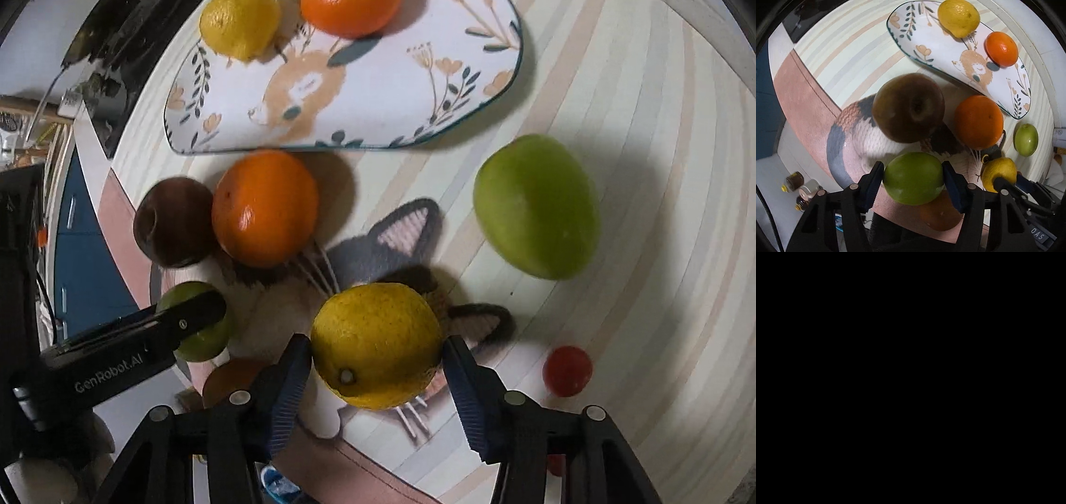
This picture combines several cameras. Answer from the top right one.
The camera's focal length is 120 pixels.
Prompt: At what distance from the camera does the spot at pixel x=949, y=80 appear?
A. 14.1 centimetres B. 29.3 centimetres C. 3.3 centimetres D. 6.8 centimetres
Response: A

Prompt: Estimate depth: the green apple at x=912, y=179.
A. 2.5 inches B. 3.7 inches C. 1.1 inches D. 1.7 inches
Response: B

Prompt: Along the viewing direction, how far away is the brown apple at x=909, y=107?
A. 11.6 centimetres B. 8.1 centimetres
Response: B

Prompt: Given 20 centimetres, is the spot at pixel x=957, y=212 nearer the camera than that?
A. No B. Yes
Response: B

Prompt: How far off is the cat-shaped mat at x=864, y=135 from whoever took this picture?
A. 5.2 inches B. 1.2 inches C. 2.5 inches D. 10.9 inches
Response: A

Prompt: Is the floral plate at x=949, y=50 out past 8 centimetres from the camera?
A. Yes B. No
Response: A

